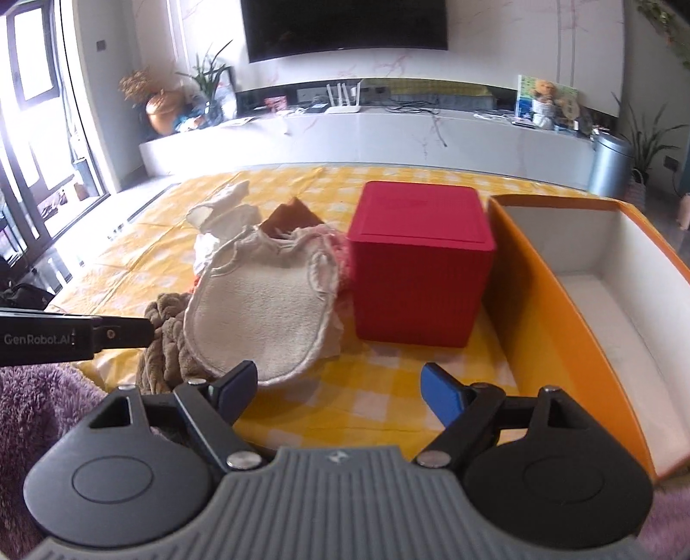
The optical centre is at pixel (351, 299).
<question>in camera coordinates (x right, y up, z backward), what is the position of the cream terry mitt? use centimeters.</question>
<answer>-6.7, -1.6, -26.0</answer>
